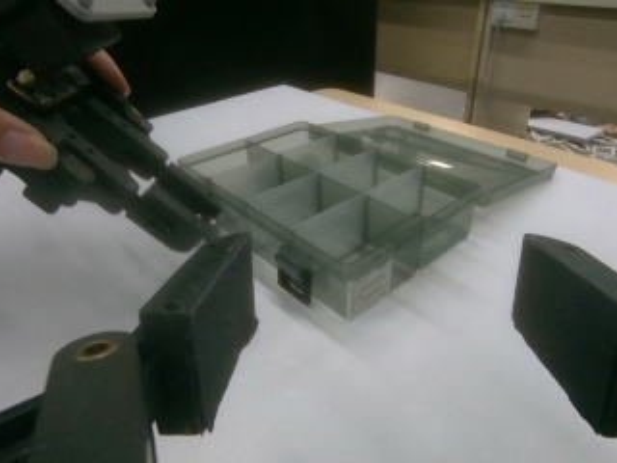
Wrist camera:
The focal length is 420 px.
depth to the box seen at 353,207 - 27.1 centimeters
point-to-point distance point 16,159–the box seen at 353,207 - 17.4 centimeters
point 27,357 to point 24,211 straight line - 17.7 centimeters
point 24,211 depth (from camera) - 36.6 centimeters
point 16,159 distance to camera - 18.7 centimeters
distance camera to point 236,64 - 108.9 centimeters
